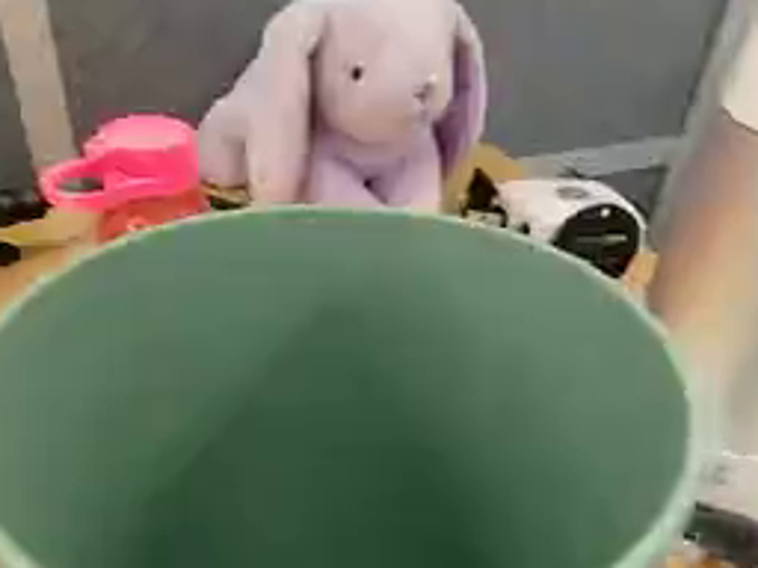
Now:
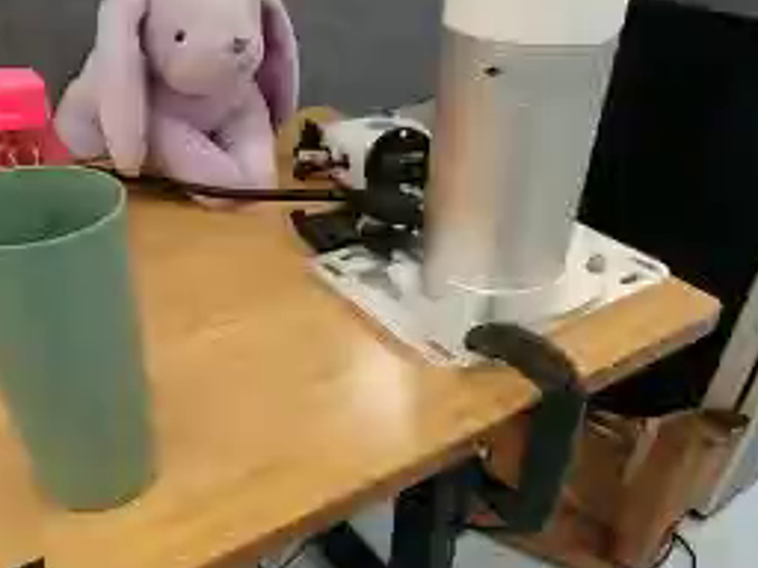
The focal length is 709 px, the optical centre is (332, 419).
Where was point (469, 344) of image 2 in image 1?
[687, 533]
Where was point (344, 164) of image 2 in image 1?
[523, 235]
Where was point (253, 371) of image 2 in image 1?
hidden
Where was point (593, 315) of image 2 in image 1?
out of view
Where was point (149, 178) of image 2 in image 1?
hidden
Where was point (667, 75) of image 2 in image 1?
out of view
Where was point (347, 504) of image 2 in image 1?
out of view
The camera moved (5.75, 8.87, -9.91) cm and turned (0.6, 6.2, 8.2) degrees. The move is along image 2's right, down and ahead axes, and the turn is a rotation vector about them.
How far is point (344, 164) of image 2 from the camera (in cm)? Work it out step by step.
Same point in image 1: (523, 235)
Lens distortion: small
Corrected for the turn = (523, 235) rotated by (-0.6, -6.2, -8.2) degrees = (416, 227)
Disparity in x = 416 - 344 = 72 px
Pixels from centre = 416 - 332 = 84 px
Depth = (focal length * move right - pixels from centre * move ahead) / disparity = (709 * 5.75 - 84 * (-9.91)) / 72 = (4076.75 - (-832.44)) / 72 = 4909.19 / 72 = 68.2 cm
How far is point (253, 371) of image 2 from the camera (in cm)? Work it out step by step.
Same point in image 1: hidden, so can't triangulate
Depth ≈ 48.4 cm
